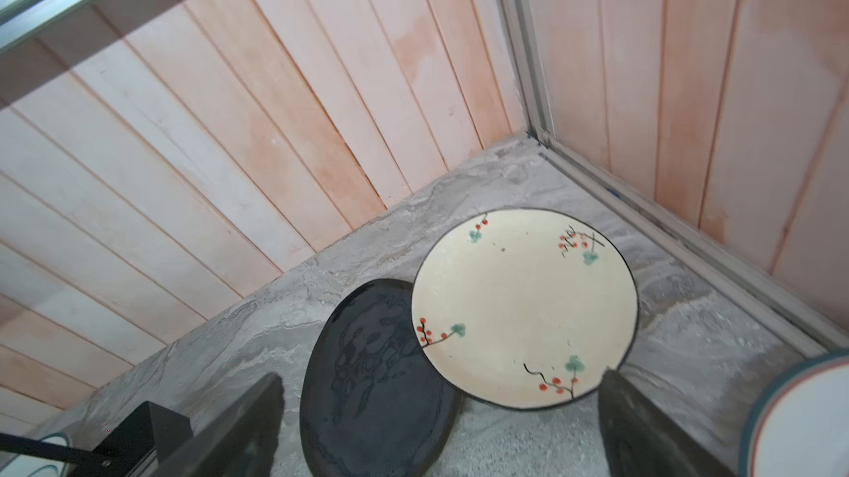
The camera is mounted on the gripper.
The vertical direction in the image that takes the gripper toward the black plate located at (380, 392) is down.
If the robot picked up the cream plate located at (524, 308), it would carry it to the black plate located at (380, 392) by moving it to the left in the frame.
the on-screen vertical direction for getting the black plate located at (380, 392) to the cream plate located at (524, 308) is up
